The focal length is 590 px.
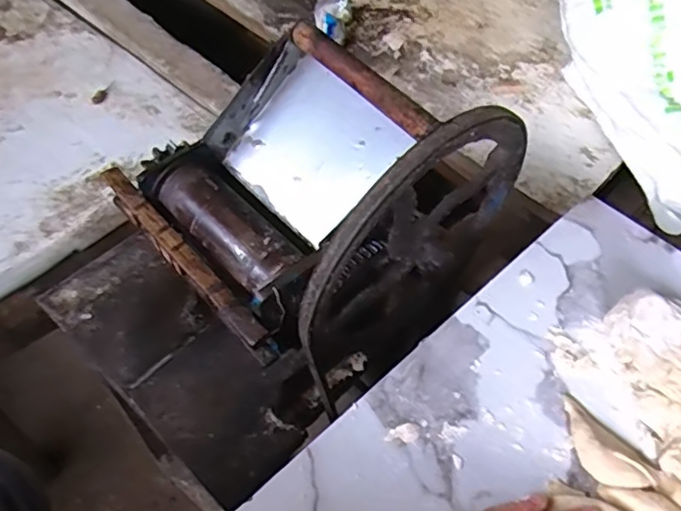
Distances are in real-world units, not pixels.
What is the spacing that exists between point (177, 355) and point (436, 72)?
63.8cm

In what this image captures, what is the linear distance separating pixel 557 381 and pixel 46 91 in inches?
35.30

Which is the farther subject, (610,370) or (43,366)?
(43,366)

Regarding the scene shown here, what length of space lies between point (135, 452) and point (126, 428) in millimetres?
54

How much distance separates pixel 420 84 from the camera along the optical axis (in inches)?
38.66

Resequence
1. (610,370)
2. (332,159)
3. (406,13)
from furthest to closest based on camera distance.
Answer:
(406,13), (332,159), (610,370)

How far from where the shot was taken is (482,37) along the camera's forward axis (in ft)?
3.54

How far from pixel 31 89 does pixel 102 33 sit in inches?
8.20

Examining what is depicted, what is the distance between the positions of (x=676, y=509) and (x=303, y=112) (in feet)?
1.39

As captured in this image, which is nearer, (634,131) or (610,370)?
(610,370)

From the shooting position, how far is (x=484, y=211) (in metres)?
0.58

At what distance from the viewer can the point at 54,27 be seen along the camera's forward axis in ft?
3.56

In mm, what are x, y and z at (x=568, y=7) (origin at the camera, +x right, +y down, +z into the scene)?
(356, -388, 936)

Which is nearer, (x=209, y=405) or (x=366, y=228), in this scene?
(x=366, y=228)

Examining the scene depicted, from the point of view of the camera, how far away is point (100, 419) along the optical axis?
1.21 meters

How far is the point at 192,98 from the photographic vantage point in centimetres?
100.8

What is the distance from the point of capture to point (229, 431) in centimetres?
62.8

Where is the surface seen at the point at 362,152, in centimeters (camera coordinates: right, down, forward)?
(2.0, -9.1, 52.8)

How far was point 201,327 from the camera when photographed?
700 millimetres

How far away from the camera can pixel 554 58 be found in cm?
104.6

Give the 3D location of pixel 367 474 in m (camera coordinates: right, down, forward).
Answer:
(0.018, 0.146, 0.393)

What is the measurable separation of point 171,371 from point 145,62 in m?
0.59

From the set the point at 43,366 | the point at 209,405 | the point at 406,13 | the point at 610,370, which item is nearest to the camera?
the point at 610,370
